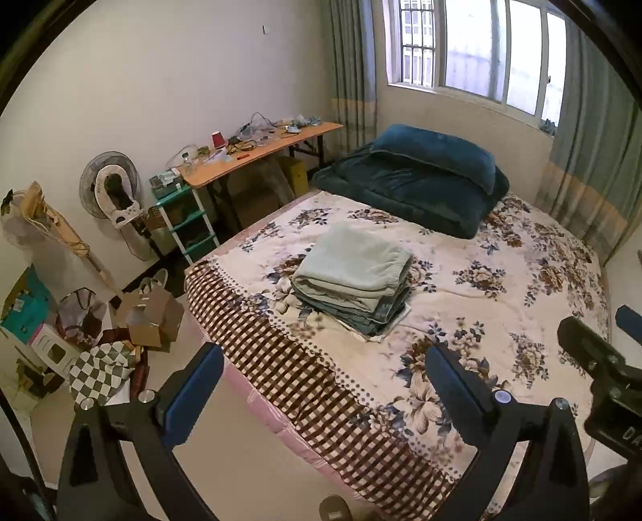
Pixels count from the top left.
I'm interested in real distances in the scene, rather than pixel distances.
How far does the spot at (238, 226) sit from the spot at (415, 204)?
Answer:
About 1084 millimeters.
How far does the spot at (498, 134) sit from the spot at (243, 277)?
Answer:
About 1845 millimeters.
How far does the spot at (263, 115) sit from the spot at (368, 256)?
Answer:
About 1610 millimeters.
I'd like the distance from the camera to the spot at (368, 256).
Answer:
About 655 millimeters.
